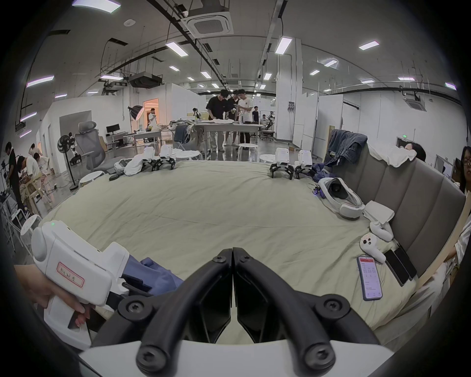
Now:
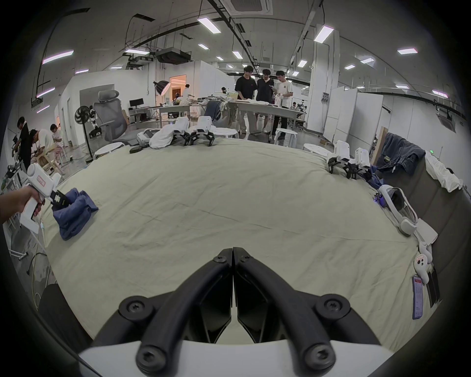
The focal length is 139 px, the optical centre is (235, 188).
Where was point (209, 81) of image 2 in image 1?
[180, 103]
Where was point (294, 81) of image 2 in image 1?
[263, 94]
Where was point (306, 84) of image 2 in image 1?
[274, 95]
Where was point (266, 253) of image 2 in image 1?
[189, 237]
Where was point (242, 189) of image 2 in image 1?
[184, 200]
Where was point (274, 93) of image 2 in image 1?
[238, 110]
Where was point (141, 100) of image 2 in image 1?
[117, 126]
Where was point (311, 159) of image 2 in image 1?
[256, 169]
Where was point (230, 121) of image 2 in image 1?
[199, 142]
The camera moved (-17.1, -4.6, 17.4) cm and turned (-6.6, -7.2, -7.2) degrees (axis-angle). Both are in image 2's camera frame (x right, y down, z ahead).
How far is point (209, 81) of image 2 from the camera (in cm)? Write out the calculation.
In image 1: (180, 103)
Lens distortion: too large to triangulate
Depth by eye ≈ 546.0 cm
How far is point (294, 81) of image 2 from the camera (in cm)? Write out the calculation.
In image 1: (263, 94)
Lens distortion: too large to triangulate
Depth by eye ≈ 506.8 cm
